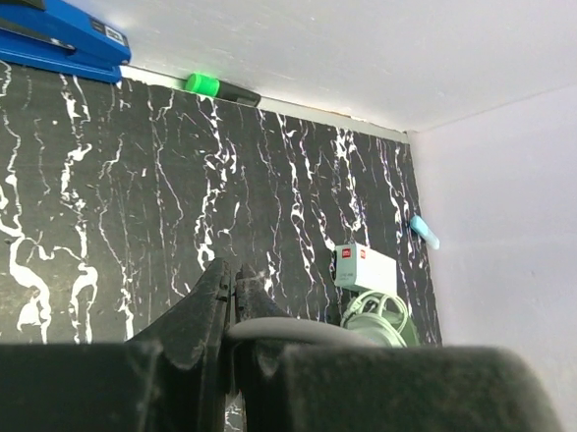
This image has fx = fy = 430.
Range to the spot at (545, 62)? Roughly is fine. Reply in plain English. Seen from the camera, the spot at (545, 62) lies at a depth of 25 inches.
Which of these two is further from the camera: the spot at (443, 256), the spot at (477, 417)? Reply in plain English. Out of the spot at (443, 256) and the spot at (477, 417), the one further from the camera is the spot at (443, 256).
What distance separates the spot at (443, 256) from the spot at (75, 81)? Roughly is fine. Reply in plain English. The Euclidean distance from the spot at (443, 256) to the spot at (75, 81) measures 29 inches.
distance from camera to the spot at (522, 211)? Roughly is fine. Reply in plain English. Relative to the camera, the spot at (522, 211) sits at a depth of 31 inches.
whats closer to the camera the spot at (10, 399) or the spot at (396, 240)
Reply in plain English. Of the spot at (10, 399) and the spot at (396, 240), nearest the camera position is the spot at (10, 399).
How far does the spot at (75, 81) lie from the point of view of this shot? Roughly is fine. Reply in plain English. From where the picture was taken, the spot at (75, 81) is about 13 inches away.
